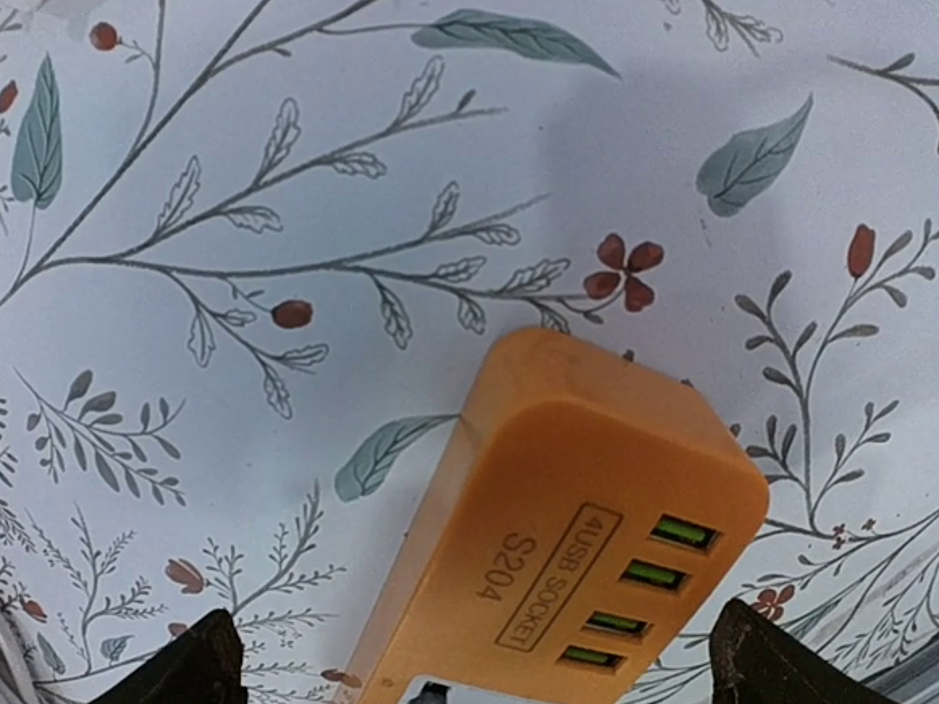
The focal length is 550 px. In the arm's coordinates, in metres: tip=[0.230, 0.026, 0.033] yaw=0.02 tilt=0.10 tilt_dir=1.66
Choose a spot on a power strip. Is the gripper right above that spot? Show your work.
Power strip: at (590, 504)
Going straight down, the gripper lands at: (475, 644)
Error right in the picture ≈ 0.018 m
Error up in the picture ≈ 0.035 m
Picture right, in the arm's axes = (cos(yaw), sin(yaw)) = (cos(0.02), sin(0.02)) = (1.000, 0.020)
Picture up, in the arm's axes = (-sin(yaw), cos(yaw)) = (-0.020, 1.000)
Move = error right × picture right + error up × picture up = 0.018 × (1.000, 0.020) + 0.035 × (-0.020, 1.000) = (0.017, 0.035) m
New position = tip + move = (0.230, 0.026) + (0.017, 0.035) = (0.247, 0.061) m
Distance to move = √(0.017² + 0.035²) = 0.039 m
Lined up (within 0.02 m)? 0.039 ≥ 0.02, so no
